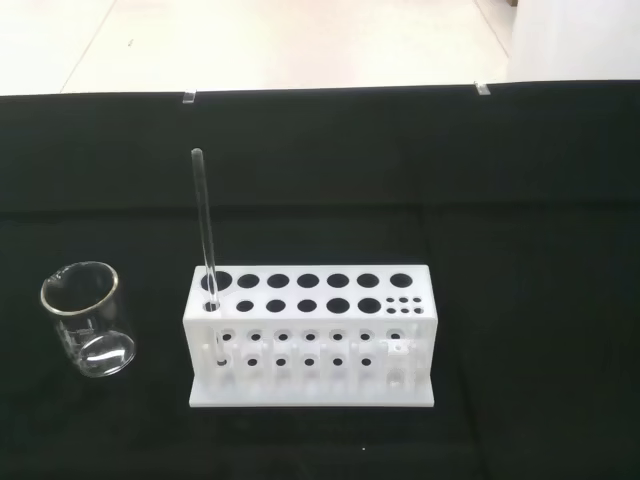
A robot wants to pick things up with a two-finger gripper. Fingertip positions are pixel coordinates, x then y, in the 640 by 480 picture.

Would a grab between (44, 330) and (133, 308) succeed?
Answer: Yes

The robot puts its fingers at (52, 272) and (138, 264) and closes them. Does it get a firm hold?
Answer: No

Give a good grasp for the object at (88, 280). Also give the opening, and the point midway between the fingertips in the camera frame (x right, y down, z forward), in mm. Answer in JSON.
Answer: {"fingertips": [[38, 326], [134, 290]], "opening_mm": 89, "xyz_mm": [-223, 64, 583]}

